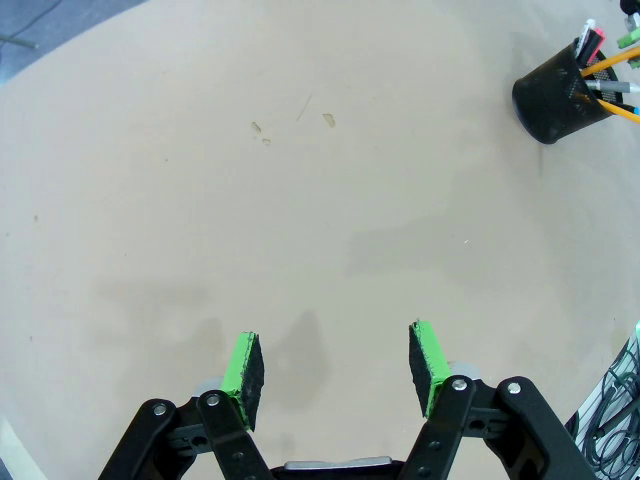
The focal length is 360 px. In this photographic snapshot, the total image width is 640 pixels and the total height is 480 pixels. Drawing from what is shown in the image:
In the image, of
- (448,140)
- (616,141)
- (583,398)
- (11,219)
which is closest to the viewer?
(11,219)

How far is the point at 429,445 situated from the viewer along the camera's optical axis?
0.243 ft

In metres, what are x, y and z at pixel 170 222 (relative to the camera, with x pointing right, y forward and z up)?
(-0.108, 0.248, 0.016)

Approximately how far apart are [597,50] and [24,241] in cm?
52.3

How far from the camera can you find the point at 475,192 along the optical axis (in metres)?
0.303

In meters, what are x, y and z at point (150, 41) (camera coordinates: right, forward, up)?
(-0.145, 0.253, 0.175)

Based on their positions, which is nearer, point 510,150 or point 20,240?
point 20,240

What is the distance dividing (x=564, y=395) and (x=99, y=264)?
1.541 ft

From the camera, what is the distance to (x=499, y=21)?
0.337 metres

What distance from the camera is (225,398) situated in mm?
95

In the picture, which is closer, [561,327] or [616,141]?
[561,327]

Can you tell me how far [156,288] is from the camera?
24.2 centimetres

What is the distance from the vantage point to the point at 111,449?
0.726ft

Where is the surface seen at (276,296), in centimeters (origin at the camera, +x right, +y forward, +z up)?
(-3.1, 26.0, -3.7)

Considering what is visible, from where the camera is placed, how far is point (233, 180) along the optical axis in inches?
10.24

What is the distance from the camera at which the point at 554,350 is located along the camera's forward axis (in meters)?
0.313

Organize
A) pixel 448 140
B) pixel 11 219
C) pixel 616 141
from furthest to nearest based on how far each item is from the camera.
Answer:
pixel 616 141 → pixel 448 140 → pixel 11 219

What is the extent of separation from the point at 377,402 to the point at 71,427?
25.2 cm

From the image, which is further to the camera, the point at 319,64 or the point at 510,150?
the point at 510,150

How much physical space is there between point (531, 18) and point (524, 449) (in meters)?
0.504

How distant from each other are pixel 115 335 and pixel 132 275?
4.7cm

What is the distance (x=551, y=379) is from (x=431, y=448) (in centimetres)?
33.8

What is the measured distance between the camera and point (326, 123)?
27.9cm
